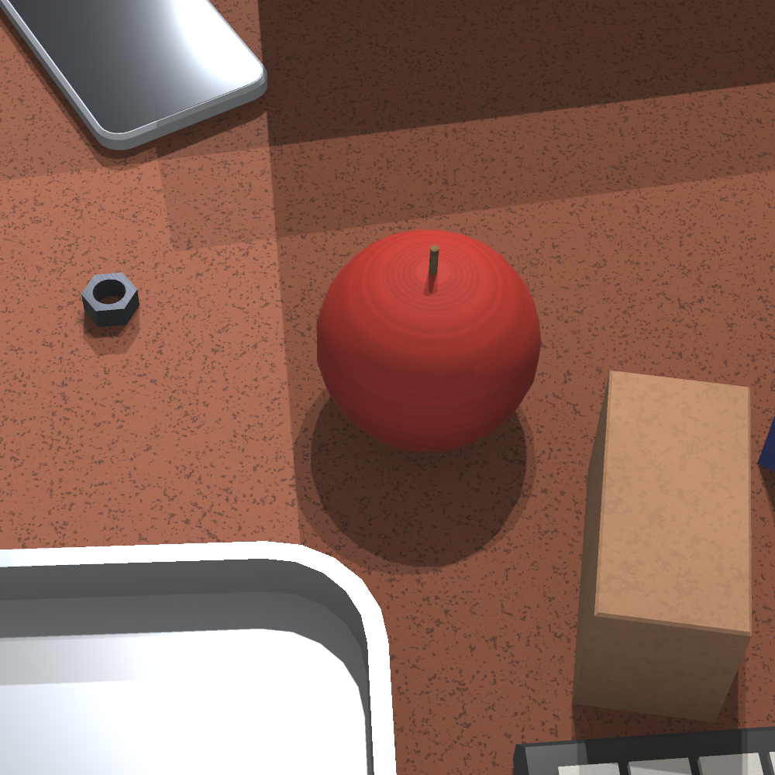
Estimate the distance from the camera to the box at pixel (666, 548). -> 16.7 inches.
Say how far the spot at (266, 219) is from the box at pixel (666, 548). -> 8.2 inches.
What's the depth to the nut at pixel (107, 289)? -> 21.1 inches.
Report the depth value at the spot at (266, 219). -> 22.2 inches.
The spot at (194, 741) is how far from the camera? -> 17.3 inches.
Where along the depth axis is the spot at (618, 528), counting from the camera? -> 16.8 inches.
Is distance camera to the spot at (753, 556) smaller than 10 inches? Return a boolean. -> False
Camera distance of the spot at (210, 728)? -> 17.4 inches.
